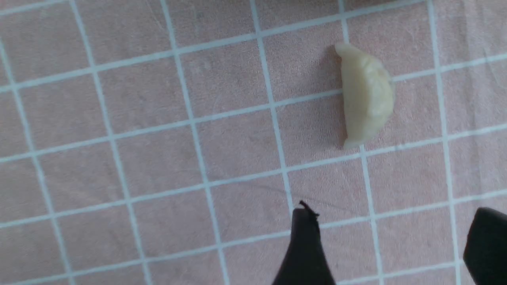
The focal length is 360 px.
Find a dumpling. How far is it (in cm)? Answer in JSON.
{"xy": [368, 87], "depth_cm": 19.6}
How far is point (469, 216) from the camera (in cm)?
22.7
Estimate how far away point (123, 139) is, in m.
0.214
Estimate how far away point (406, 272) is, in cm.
23.1
